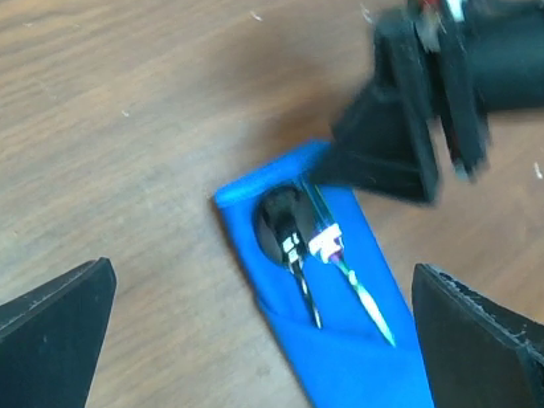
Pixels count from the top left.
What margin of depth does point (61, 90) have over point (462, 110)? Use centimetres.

around 8.1 centimeters

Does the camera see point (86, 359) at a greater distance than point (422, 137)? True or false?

false

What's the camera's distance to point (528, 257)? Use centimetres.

around 38.3 centimeters

